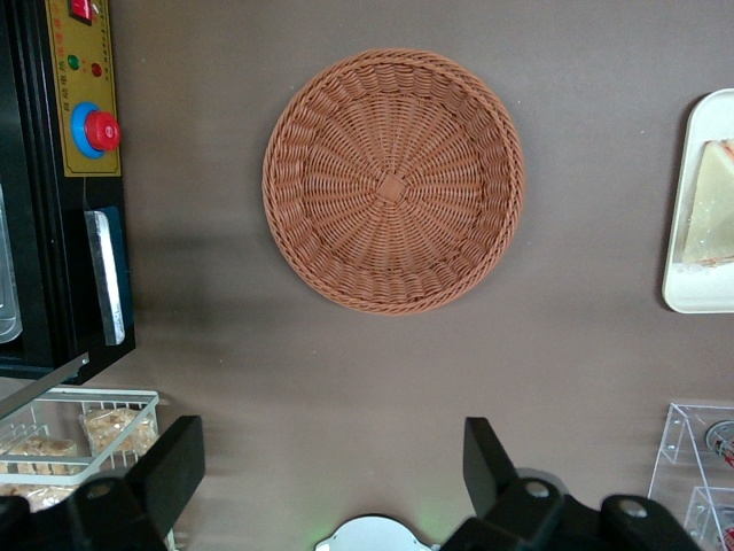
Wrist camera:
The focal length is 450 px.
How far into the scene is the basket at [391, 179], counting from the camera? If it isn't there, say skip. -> 537 mm
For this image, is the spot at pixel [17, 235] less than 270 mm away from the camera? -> no
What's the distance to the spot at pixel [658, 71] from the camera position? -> 499 mm
